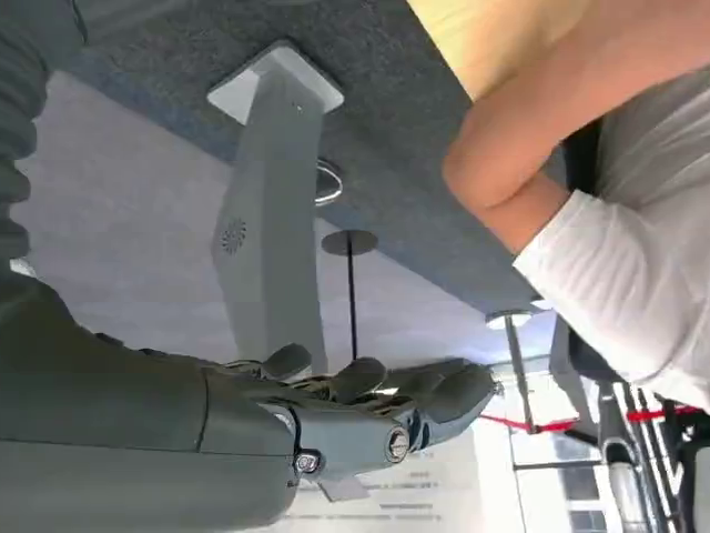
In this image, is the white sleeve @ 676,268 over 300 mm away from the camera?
Yes
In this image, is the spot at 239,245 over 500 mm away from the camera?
Yes
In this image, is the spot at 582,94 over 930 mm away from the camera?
No
